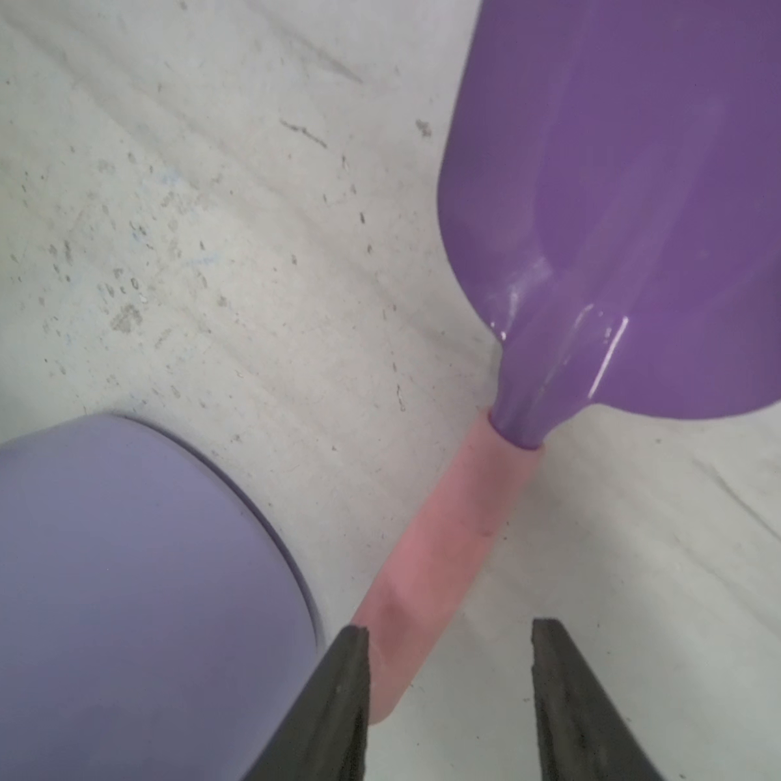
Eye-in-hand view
gripper to the bucket seen at 24,575 move?? left right up down fwd back
No need to be exact. Say it as you would aloud. Answer: Ten centimetres left, zero centimetres up, two centimetres forward.
gripper to the purple shovel seen at 735,203 move?? left right up down fwd back
No need to be exact. Say it as you would aloud. Answer: Five centimetres right, eight centimetres up, one centimetre forward.
